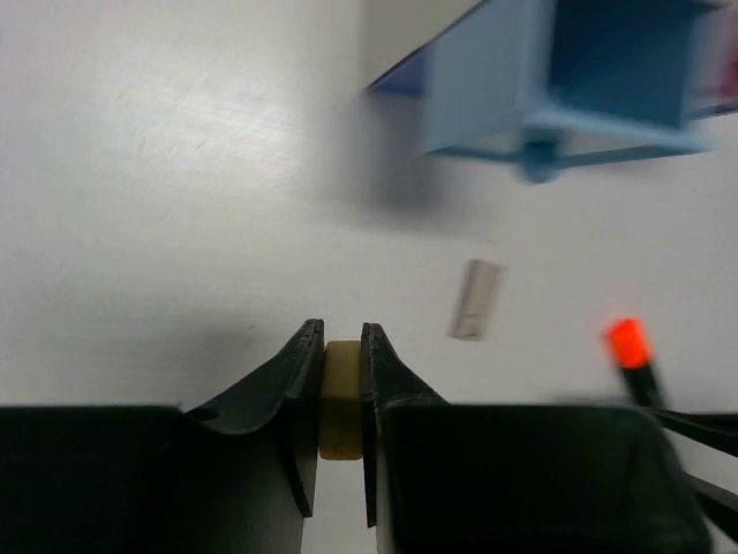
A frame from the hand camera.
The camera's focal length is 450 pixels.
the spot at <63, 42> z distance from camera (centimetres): 22.6
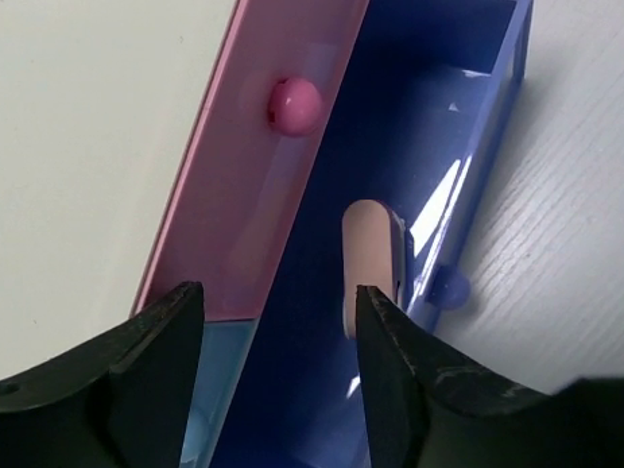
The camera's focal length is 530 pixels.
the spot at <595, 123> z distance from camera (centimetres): 25.1
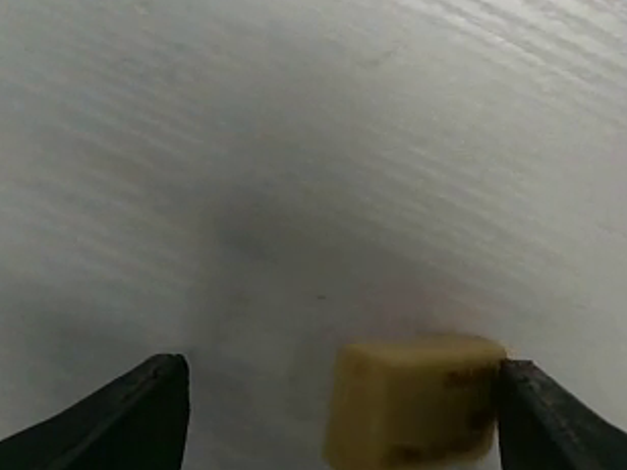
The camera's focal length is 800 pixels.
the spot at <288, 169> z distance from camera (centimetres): 14.7
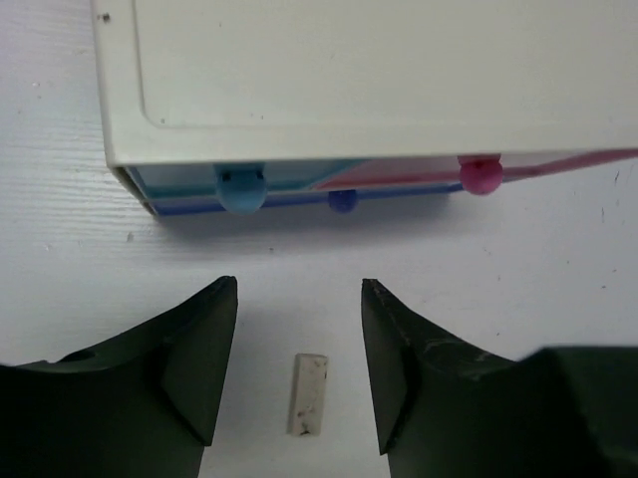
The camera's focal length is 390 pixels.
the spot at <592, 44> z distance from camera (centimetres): 14.9
